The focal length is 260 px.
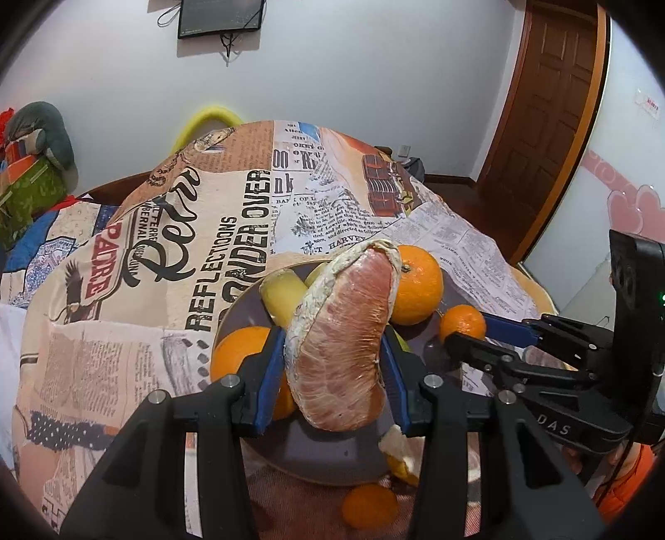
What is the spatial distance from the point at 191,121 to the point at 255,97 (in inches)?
13.93

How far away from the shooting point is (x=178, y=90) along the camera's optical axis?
33.76 inches

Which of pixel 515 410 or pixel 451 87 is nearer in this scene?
pixel 515 410

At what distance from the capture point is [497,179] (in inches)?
69.91

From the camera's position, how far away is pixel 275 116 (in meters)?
1.191

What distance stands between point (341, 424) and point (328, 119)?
59.95 inches

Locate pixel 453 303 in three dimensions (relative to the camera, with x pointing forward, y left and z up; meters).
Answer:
(0.249, -0.128, -0.038)

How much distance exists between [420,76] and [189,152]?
5.016 feet

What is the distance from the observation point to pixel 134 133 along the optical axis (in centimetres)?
88.8

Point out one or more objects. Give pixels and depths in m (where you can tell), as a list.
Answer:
- dark round plate [328, 461]: 0.130 m
- small mandarin [369, 506]
- wooden door [553, 108]
- peeled pink pomelo segment [345, 341]: 0.100 m

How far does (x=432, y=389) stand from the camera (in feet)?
0.233

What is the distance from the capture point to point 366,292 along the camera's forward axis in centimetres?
10.1

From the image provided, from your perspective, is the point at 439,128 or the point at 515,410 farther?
the point at 439,128

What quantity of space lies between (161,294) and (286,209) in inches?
8.83

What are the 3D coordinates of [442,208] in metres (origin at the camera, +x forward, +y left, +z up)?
(0.430, -0.199, 0.109)

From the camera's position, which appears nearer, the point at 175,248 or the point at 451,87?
the point at 175,248

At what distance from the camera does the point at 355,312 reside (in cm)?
10.0

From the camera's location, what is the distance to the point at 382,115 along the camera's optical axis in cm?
139.2
